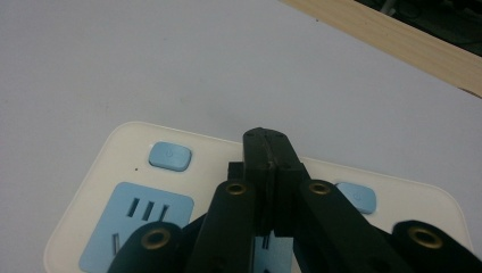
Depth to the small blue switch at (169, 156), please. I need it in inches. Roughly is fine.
4 inches

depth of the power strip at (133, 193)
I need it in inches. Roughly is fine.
4 inches

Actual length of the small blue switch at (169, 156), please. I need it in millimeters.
18 millimeters

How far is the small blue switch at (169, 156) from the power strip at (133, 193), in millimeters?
21 millimeters

